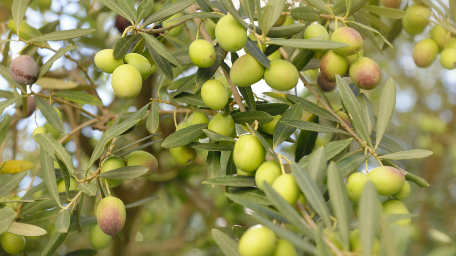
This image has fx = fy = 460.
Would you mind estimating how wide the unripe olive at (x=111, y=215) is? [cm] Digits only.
1.9
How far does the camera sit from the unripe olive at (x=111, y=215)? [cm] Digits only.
29.2
